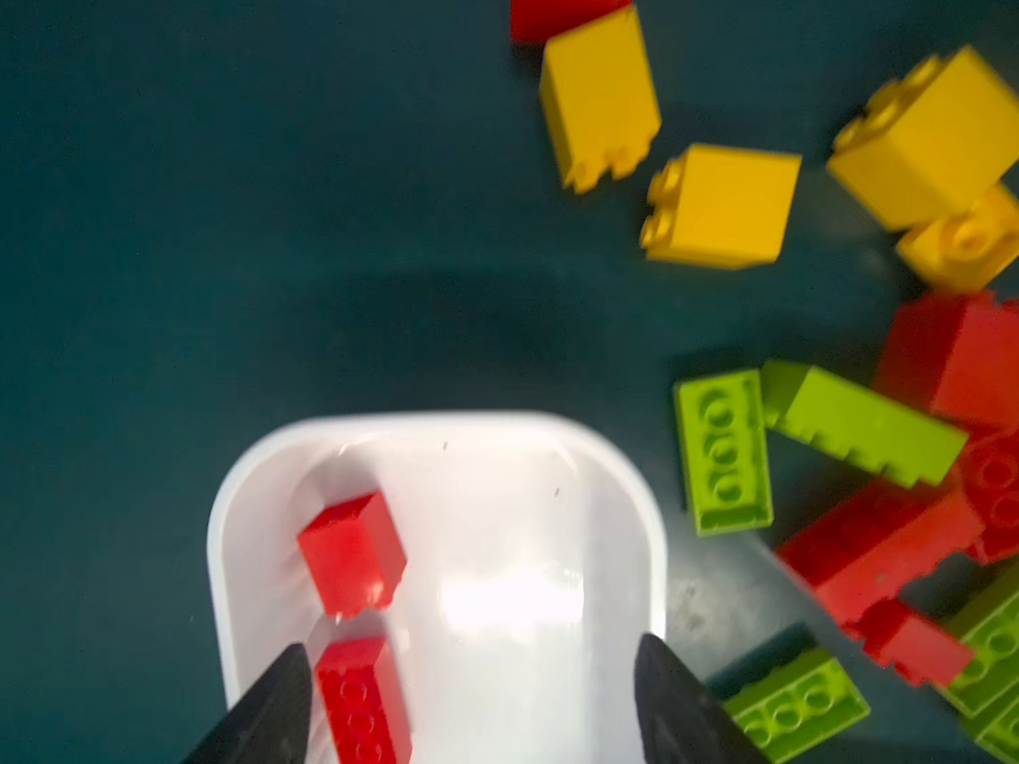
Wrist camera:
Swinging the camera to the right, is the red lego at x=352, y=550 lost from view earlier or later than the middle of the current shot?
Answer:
earlier
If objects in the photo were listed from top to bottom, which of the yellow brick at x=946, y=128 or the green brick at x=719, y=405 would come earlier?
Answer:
the yellow brick
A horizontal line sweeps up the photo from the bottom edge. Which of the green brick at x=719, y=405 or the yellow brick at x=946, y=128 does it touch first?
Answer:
the green brick
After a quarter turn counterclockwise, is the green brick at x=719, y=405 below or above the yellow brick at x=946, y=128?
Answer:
below
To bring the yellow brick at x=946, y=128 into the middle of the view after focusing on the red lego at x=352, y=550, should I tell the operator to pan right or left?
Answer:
right
